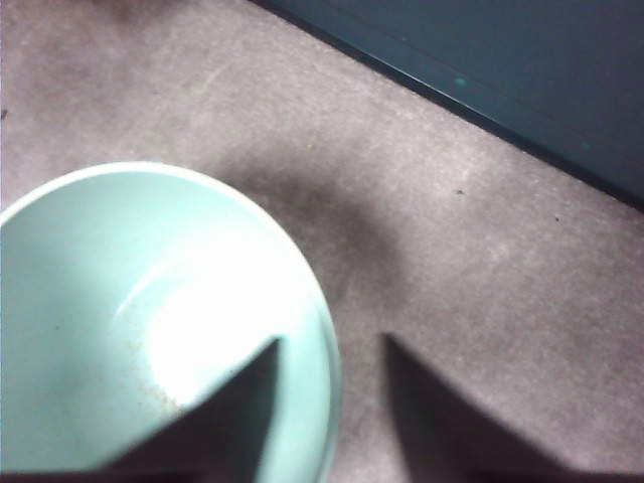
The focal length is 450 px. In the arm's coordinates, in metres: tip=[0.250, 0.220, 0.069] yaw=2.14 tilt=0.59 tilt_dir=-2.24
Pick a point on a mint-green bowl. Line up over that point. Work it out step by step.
Mint-green bowl: pixel (148, 279)
Going straight down, the gripper lands at: (333, 349)
Error right in the picture ≈ -0.077 m
Error up in the picture ≈ 0.022 m
Picture right, in the arm's axes = (cos(yaw), sin(yaw)) = (cos(2.14), sin(2.14)) = (-0.539, 0.842)
Picture up, in the arm's axes = (-sin(yaw), cos(yaw)) = (-0.842, -0.539)
Move = error right × picture right + error up × picture up = -0.077 × (-0.539, 0.842) + 0.022 × (-0.842, -0.539) = (0.023, -0.077) m
Target = tip + move = (0.250, 0.220) + (0.023, -0.077) = (0.273, 0.143) m
Distance to move = √(0.023² + (-0.077)²) = 0.080 m
Lined up before the move (within 0.02 m)? 0.080 ≥ 0.02, so no
